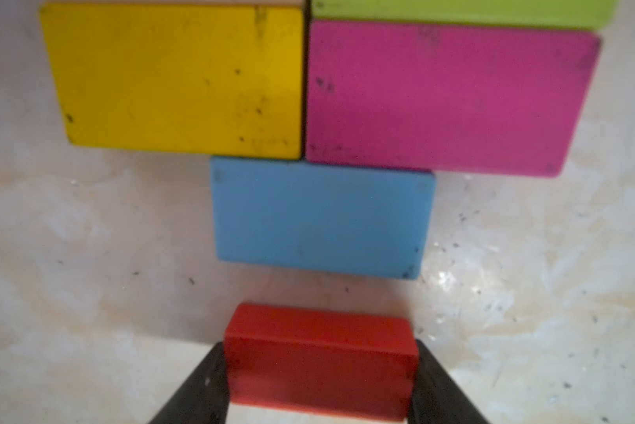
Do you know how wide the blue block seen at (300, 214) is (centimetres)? Somewhere near 2.7 cm.
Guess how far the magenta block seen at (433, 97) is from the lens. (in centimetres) It's roughly 5.9 cm from the lens.
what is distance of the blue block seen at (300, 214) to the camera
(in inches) It's roughly 2.8 in from the lens.
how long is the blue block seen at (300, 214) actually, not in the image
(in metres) 0.057 m or so.
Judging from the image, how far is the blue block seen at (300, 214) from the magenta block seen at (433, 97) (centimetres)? ~4.1 cm
